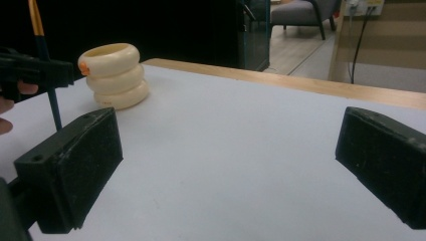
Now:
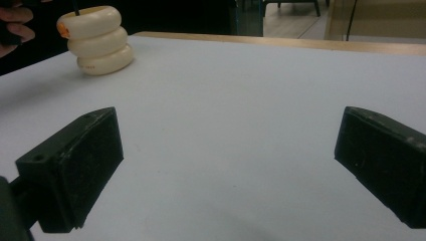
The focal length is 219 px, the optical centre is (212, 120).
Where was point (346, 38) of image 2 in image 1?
[352, 68]
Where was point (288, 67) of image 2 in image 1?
[303, 116]
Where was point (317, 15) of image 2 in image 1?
[323, 38]
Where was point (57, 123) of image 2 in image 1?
hidden
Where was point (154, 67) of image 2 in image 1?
[168, 104]
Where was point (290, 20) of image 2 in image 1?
[296, 42]
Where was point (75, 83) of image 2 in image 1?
hidden
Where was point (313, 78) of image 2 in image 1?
[329, 131]
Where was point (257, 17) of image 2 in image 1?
[264, 40]
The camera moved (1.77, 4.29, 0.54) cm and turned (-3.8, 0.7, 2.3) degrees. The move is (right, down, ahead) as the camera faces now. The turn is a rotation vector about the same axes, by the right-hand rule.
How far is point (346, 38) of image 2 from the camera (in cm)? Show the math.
Same point in image 1: (352, 68)
Lens distortion: small
Corrected for the turn = (352, 68) rotated by (3.8, -0.7, -2.3) degrees = (348, 47)
Shift in y = 47 - 38 = 9 px, too small to triangulate
Estimated depth ≈ 133.7 cm
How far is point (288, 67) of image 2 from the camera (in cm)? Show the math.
Same point in image 1: (303, 116)
Lens distortion: small
Corrected for the turn = (303, 116) rotated by (3.8, -0.7, -2.3) degrees = (300, 98)
Shift in y = 98 - 67 = 31 px
Pixels from centre = 98 - 120 = -22 px
Depth = (focal length × move down - pixels from centre × move ahead) / shift = (219 × 4.29 - (-22) × 0.54) / 31 = (939.51 - (-11.88)) / 31 = 951.39 / 31 = 30.7 cm
